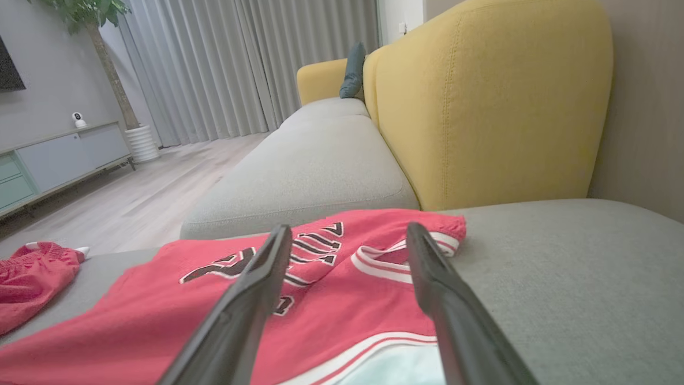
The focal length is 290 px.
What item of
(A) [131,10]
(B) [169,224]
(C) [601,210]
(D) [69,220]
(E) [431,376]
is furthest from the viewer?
(A) [131,10]

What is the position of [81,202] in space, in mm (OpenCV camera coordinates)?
(-2013, 79, 2152)

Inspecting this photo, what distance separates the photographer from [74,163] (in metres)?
2.240

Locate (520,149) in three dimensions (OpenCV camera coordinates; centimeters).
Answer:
(31.1, -7.6, 49.5)

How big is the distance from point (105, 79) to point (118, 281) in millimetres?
3794

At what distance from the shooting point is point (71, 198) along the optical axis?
2286 millimetres

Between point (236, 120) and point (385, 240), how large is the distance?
389.8 centimetres

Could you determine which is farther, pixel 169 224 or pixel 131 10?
pixel 131 10

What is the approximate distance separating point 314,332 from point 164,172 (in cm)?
287.3

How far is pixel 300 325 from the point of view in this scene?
0.240 metres

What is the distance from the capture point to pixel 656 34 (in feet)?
1.323

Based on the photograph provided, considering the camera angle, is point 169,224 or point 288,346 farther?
point 169,224

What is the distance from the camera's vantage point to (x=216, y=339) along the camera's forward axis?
0.063 meters

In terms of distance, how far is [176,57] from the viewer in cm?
351.4

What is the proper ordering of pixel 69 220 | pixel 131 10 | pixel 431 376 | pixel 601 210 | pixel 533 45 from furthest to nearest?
pixel 131 10 → pixel 69 220 → pixel 533 45 → pixel 601 210 → pixel 431 376

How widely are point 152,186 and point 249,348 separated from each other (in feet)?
8.541

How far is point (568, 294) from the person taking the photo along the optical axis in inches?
9.66

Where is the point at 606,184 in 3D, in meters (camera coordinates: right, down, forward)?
(0.490, -0.016, 0.508)

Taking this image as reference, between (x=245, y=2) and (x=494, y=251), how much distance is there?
3.942 m

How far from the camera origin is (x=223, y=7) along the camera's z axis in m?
3.332

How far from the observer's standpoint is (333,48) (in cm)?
349.5

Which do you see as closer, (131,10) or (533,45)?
(533,45)

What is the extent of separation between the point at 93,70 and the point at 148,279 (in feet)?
12.271
